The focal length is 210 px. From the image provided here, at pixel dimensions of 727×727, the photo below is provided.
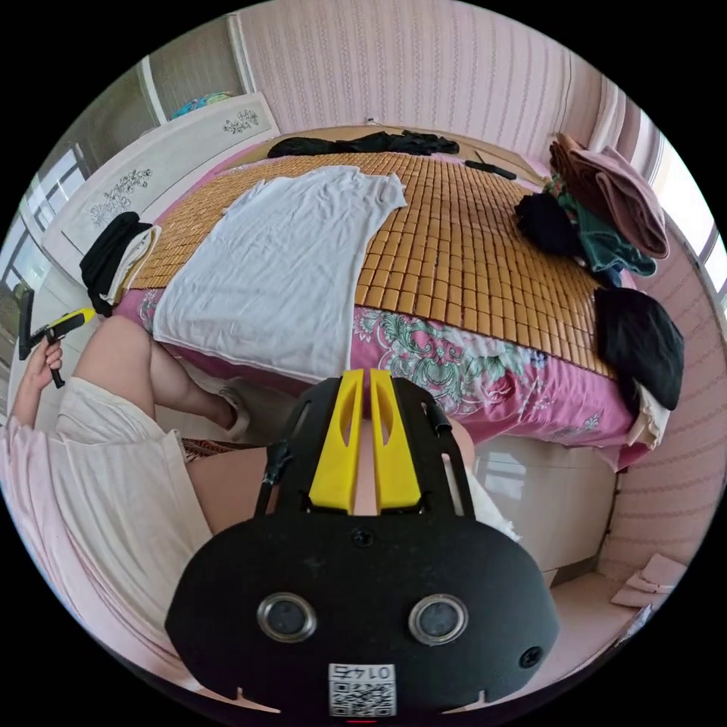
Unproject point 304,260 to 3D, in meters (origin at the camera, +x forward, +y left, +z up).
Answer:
(0.354, 0.114, 0.208)

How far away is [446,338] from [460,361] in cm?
3.8

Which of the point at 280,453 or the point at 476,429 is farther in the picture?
the point at 476,429

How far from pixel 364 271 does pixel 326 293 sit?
0.250ft

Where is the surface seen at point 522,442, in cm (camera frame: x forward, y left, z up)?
(77.1, -70.8, -31.7)

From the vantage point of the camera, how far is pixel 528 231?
363 millimetres

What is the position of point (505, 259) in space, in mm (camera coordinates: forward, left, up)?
(349, -292, 234)

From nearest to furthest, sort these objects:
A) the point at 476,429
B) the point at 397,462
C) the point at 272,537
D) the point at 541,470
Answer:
the point at 272,537
the point at 397,462
the point at 476,429
the point at 541,470

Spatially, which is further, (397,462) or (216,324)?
(216,324)

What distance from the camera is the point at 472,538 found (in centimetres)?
4.1

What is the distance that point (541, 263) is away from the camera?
34.9 cm

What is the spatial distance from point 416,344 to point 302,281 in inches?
8.61

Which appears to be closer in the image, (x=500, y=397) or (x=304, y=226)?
(x=500, y=397)

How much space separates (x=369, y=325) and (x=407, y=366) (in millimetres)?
81

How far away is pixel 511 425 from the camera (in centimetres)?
30.4

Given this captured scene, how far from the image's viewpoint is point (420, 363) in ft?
0.946

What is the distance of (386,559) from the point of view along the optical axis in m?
0.039

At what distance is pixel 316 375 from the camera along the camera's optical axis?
0.311m

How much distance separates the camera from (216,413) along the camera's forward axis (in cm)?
66.6

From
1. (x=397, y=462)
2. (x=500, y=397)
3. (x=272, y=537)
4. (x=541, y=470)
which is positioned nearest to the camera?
(x=272, y=537)

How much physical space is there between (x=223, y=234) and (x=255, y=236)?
5.18 inches

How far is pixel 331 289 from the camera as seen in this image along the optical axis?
0.325m

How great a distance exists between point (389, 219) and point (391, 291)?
8.78 inches
